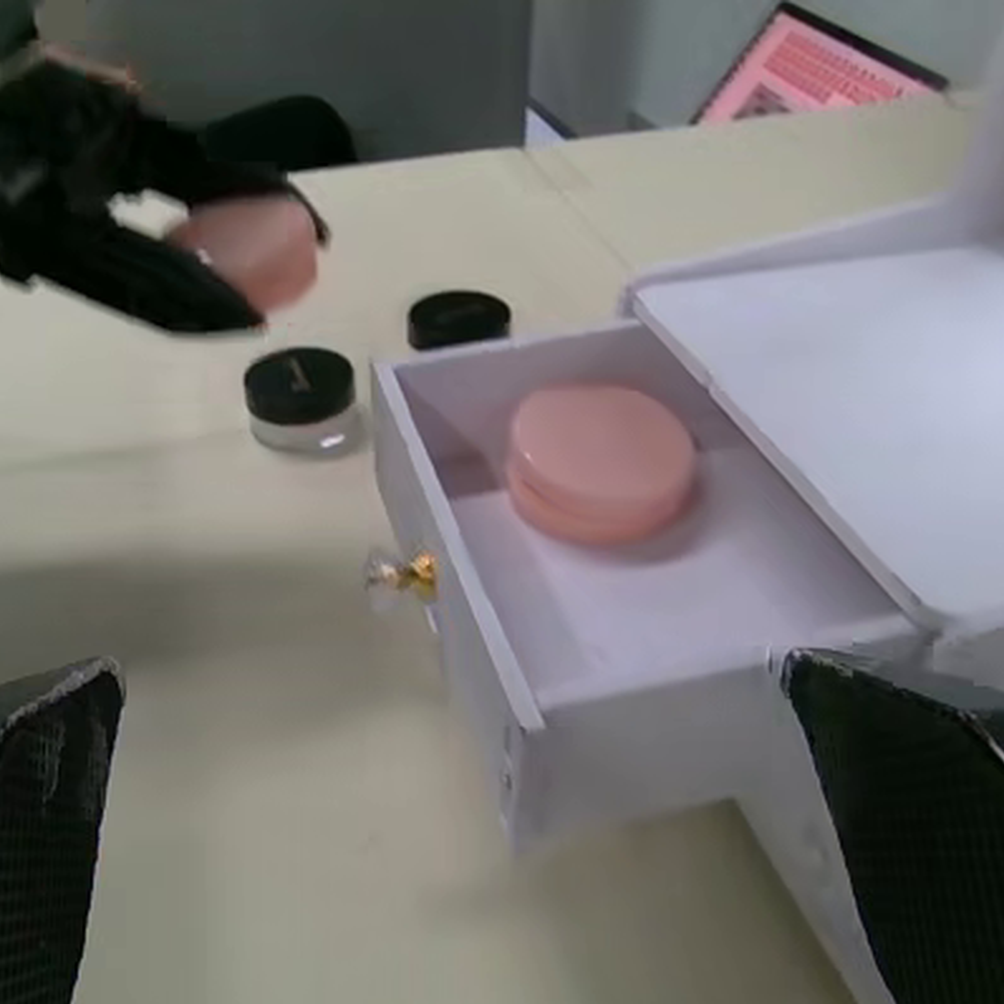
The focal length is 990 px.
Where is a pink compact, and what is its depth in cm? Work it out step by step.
Pixel: (601, 455)
Edges: (508, 464), (694, 464)
Size in the image = 694 − 508 = 186 px
Actual size ≈ 5.2 cm
Depth = focal length × actual size / size in the image = 990 × 5.2 / 186 = 27.7 cm
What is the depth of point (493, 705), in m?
0.21
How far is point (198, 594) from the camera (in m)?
0.39
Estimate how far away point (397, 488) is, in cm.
28.2
